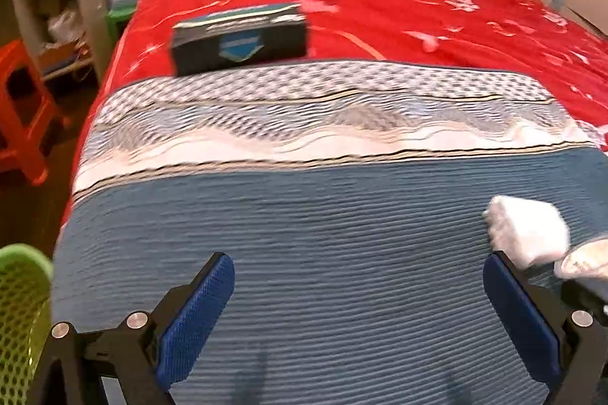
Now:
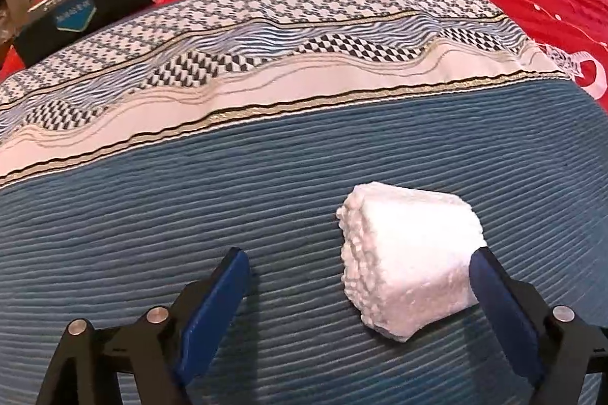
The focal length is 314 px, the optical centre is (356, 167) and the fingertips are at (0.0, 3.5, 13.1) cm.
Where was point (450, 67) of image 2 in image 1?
[524, 137]
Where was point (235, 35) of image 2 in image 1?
[395, 100]
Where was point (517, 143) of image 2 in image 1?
[565, 186]
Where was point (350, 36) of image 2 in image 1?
[464, 111]
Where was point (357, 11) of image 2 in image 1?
[462, 92]
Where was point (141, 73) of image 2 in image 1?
[325, 111]
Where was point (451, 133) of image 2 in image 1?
[530, 177]
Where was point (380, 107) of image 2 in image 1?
[492, 159]
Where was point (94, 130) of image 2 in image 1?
[298, 145]
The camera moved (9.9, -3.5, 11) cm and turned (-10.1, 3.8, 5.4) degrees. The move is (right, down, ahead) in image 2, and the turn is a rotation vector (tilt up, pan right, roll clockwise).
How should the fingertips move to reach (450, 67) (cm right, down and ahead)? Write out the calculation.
In image 1: (524, 137)
Lens distortion: too large to triangulate
Estimated depth ~ 22.5 cm
Right of the camera ~ 7.2 cm
Down from the camera ~ -7.6 cm
From the fingertips = (right, down, depth) - fingertips = (7.2, -7.6, 22.5) - (0.0, 3.5, 13.1) = (7.2, -11.1, 9.4) cm
Between the fingers? no
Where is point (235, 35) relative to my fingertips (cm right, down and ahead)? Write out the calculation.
In image 1: (395, 100)
Lens distortion: too large to triangulate
Estimated depth ~ 20.7 cm
Right of the camera ~ -9.0 cm
Down from the camera ~ -9.8 cm
From the fingertips = (right, down, depth) - fingertips = (-9.0, -9.8, 20.7) - (0.0, 3.5, 13.1) = (-9.0, -13.3, 7.6) cm
Between the fingers? no
